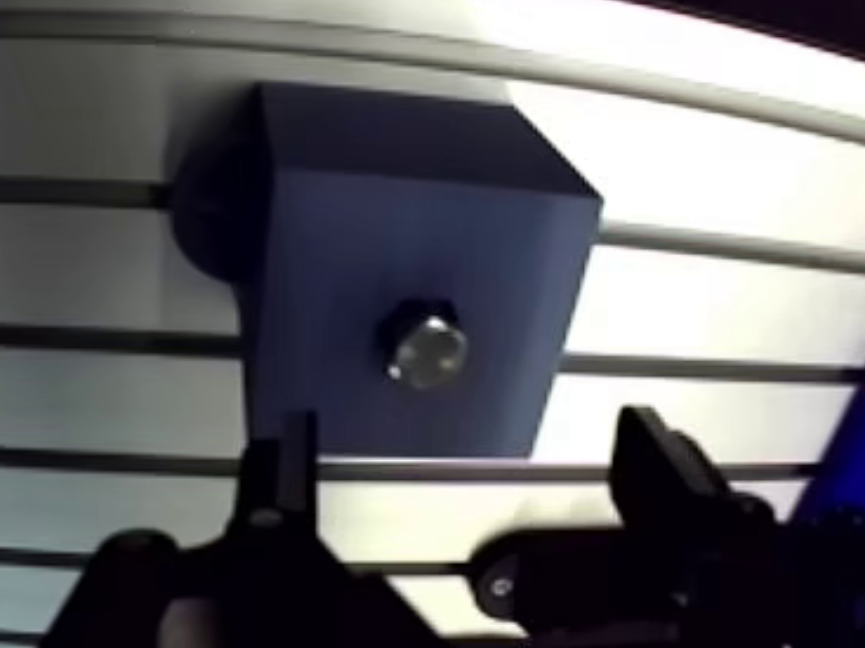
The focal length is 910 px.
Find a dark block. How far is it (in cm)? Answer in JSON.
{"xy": [401, 196], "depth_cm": 19.0}
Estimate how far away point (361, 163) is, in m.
0.194
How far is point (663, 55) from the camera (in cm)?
24.7
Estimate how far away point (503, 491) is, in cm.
33.4
